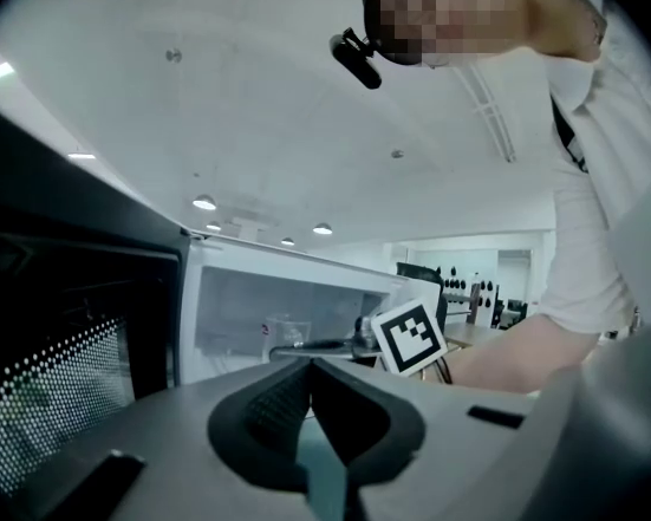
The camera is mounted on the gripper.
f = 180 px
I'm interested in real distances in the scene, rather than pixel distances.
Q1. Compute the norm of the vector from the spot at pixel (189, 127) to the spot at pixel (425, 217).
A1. 17.2 ft

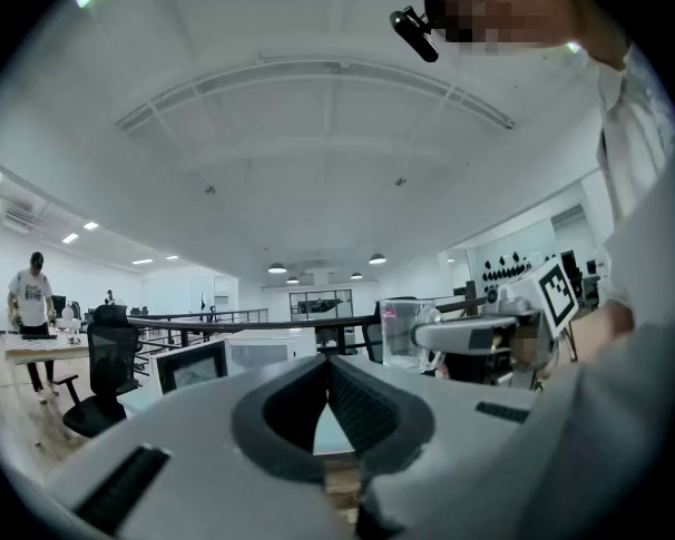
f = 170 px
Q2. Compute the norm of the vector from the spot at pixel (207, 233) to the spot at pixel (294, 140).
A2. 9.3 ft

